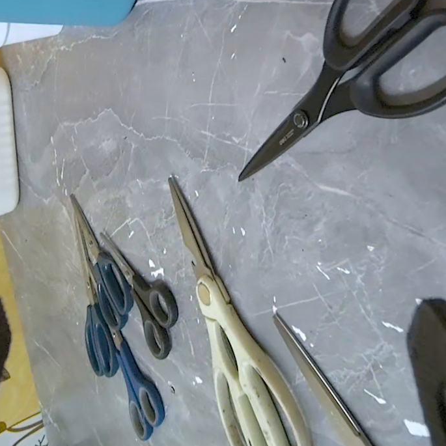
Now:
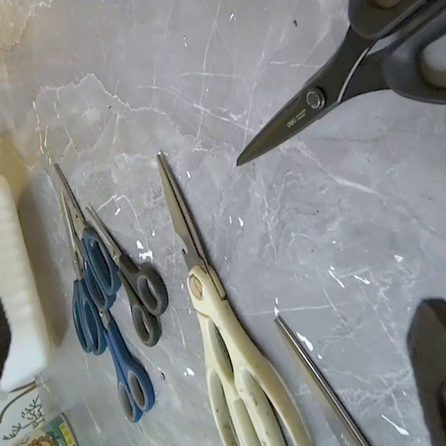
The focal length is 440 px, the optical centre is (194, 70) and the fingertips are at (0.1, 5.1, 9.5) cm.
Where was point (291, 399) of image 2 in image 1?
[289, 388]
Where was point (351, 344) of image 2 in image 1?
[337, 329]
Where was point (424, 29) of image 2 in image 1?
[378, 62]
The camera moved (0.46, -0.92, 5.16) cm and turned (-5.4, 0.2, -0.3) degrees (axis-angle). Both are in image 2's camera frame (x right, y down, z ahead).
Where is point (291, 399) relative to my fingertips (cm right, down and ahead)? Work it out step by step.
Same point in image 1: (289, 388)
Lens distortion: small
Corrected for the turn = (289, 388) rotated by (5.4, -0.2, 0.3) degrees = (280, 329)
Disparity in y = 329 − 399 = -70 px
Pixels from centre = 329 − 70 = 259 px
Depth = (focal length × move down − pixels from centre × move ahead) ÷ disparity = (440 × (-0.92) − 259 × 5.16) ÷ (-70) = (-404.8 − 1336.44) ÷ (-70) = -1741.24 ÷ (-70) = 24.9 cm
Right of the camera ≈ 5.5 cm
Down from the camera ≈ 17.4 cm
Offset = (right, down, depth) − fingertips = (5.5, 17.4, 24.9) − (0.1, 5.1, 9.5) = (5.4, 12.3, 15.4) cm
Between the fingers? no
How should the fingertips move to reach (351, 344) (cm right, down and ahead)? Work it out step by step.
Same point in image 1: (337, 329)
Lens distortion: small
Corrected for the turn = (337, 329) rotated by (5.4, -0.2, 0.3) degrees = (327, 276)
Disparity in y = 276 − 344 = -68 px
Pixels from centre = 276 − 70 = 206 px
Depth = (focal length × move down − pixels from centre × move ahead) ÷ disparity = (440 × (-0.92) − 206 × 5.16) ÷ (-68) = (-404.8 − 1062.96) ÷ (-68) = -1467.76 ÷ (-68) = 21.6 cm
Right of the camera ≈ 7.7 cm
Down from the camera ≈ 12.6 cm
Offset = (right, down, depth) − fingertips = (7.7, 12.6, 21.6) − (0.1, 5.1, 9.5) = (7.6, 7.5, 12.1) cm
Between the fingers? no
